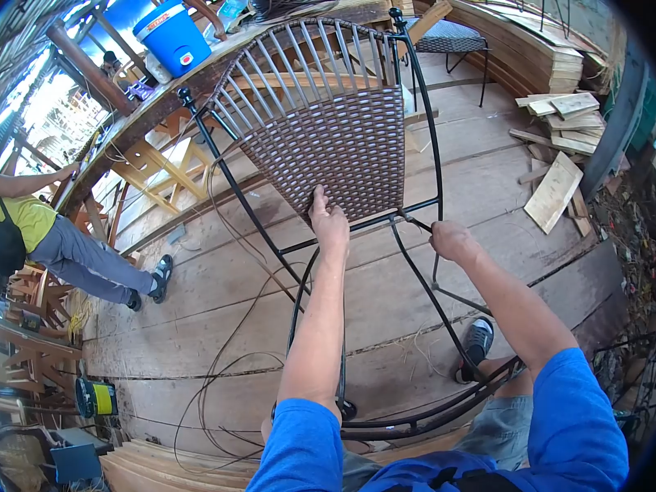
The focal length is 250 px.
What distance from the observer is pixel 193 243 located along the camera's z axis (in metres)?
1.243

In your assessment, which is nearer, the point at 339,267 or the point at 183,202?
the point at 339,267

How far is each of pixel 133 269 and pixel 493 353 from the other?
5.361ft

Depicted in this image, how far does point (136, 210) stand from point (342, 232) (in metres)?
1.898

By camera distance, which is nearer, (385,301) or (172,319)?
(385,301)

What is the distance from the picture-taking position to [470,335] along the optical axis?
75.8 cm

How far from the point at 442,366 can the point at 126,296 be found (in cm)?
167.1

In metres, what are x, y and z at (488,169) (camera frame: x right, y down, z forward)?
(0.750, -0.358, 0.960)

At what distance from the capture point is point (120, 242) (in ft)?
5.103

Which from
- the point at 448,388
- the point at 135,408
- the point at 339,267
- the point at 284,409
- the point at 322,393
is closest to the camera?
the point at 284,409

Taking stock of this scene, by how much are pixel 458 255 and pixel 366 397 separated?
663 mm

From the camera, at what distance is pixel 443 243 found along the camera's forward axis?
41.0cm

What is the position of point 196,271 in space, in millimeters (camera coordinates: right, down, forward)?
(-668, 129, 1152)

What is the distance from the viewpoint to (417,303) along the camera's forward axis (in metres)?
0.877

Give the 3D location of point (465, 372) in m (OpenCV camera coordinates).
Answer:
(0.468, 0.413, 0.674)

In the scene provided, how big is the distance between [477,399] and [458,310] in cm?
58.3

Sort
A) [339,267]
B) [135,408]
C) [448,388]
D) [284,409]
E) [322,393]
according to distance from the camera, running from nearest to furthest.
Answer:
[284,409]
[322,393]
[339,267]
[448,388]
[135,408]

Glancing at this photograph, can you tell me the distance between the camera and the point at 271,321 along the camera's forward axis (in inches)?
38.47

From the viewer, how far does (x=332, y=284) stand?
1.257 ft

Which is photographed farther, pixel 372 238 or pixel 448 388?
pixel 372 238

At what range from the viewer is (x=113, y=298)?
1.056 m

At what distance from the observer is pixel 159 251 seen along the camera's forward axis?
131.0 centimetres

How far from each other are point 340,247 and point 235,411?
911 mm
